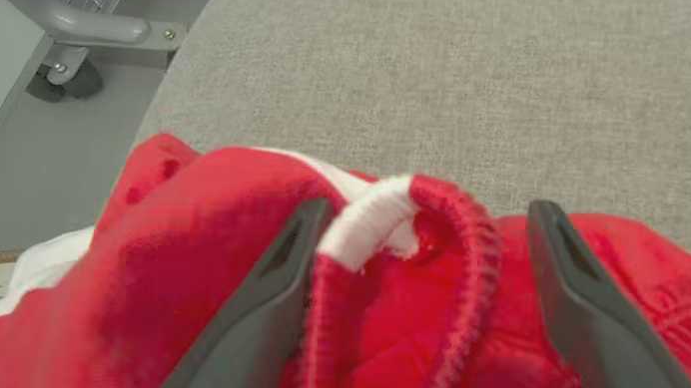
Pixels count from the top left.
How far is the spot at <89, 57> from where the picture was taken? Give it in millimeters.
Around 790 millimeters.
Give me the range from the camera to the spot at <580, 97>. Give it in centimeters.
Around 18.0 centimeters.
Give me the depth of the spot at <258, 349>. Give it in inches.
Around 2.9 inches.
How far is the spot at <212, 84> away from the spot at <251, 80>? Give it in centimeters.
Around 2.5 centimeters.
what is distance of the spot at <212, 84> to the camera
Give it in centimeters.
Around 26.5 centimeters.
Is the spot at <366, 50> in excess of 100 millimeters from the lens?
Yes.
